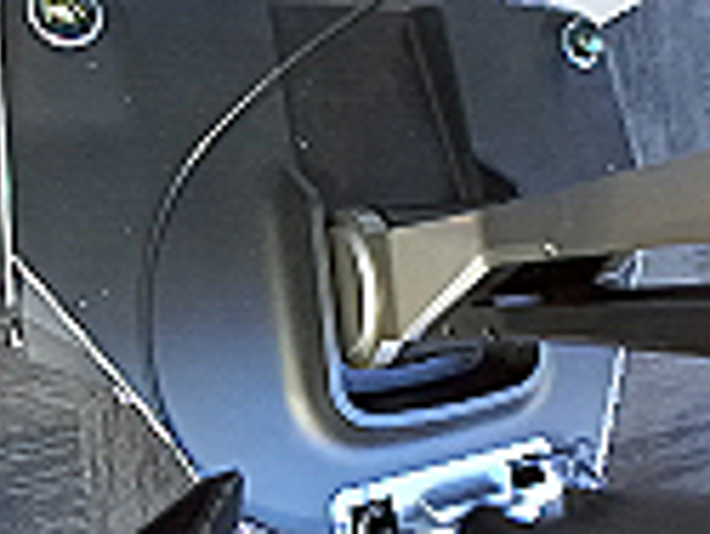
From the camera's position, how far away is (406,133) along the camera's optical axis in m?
0.53

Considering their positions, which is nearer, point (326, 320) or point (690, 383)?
point (326, 320)

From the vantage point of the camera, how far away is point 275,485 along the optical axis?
1.256 feet

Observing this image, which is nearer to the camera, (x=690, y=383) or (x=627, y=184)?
(x=627, y=184)

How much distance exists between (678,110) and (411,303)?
1.07m

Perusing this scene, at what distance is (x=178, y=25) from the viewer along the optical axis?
1.396 feet

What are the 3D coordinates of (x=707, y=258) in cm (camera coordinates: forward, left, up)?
(115.9, -74.7, 1.7)

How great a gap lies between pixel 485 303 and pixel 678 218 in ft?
0.43

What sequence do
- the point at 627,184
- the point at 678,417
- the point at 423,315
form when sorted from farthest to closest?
1. the point at 678,417
2. the point at 423,315
3. the point at 627,184

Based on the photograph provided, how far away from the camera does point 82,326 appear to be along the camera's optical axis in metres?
0.35

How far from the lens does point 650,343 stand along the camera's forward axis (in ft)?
0.72

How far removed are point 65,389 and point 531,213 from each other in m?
0.60

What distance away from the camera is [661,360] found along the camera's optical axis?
1.06m

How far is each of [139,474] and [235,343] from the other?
385 millimetres

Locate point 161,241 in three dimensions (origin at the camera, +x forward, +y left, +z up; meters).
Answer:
(0.382, 0.150, 0.020)

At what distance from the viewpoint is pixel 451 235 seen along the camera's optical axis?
0.969 feet

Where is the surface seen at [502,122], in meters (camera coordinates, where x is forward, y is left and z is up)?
(0.554, -0.153, 0.151)

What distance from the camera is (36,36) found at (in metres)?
0.37

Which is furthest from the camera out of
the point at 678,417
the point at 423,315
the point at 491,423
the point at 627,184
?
the point at 678,417

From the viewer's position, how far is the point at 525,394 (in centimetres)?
46.1

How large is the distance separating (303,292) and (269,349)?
53mm

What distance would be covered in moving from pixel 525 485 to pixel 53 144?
48.9 cm
